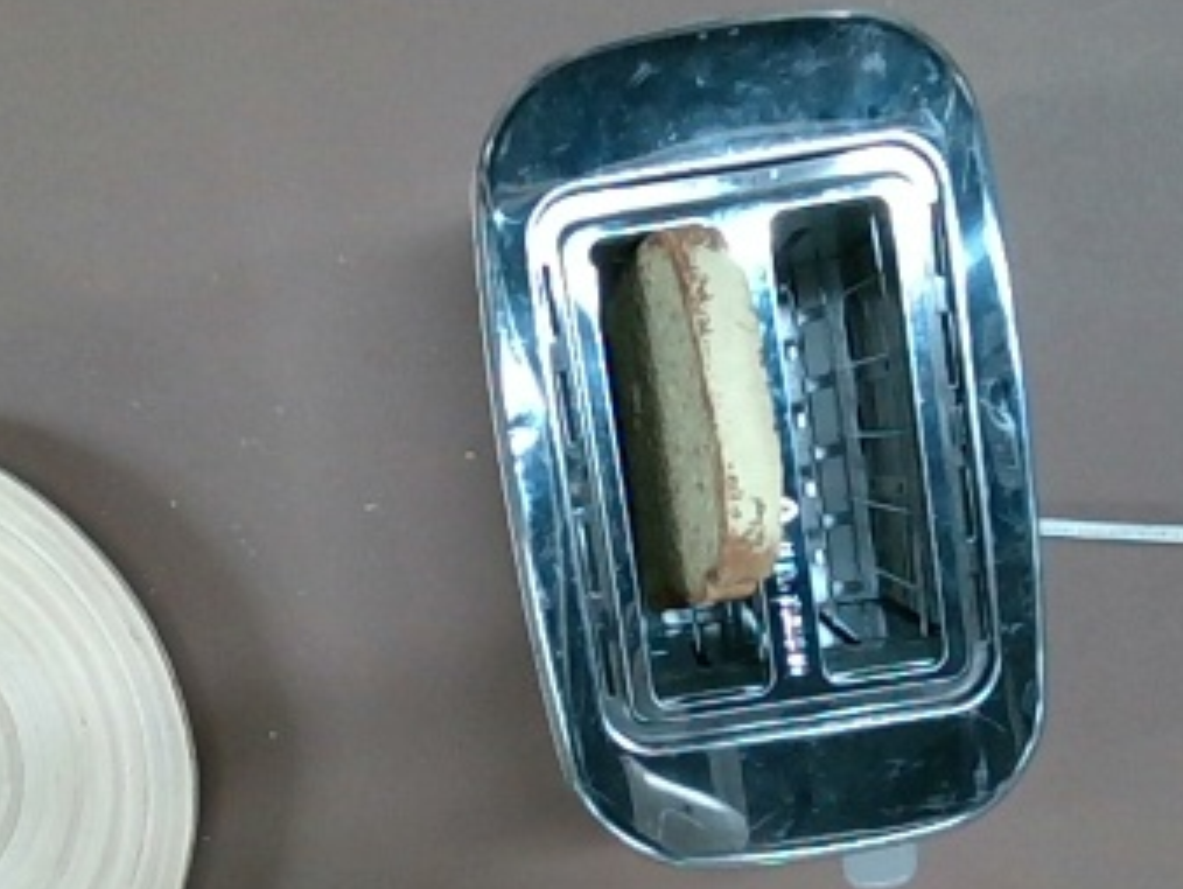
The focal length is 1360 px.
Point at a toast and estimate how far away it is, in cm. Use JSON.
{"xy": [701, 411], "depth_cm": 36.5}
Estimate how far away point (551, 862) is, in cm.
59.8
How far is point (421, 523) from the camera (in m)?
0.581
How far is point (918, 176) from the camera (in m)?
0.385
